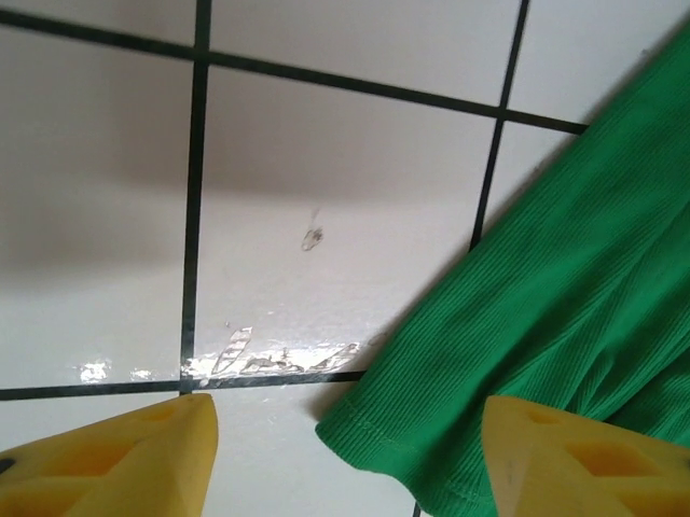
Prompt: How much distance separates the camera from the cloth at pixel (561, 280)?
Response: around 17.0 centimeters

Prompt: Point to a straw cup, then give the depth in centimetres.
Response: I can't find the straw cup in this picture.

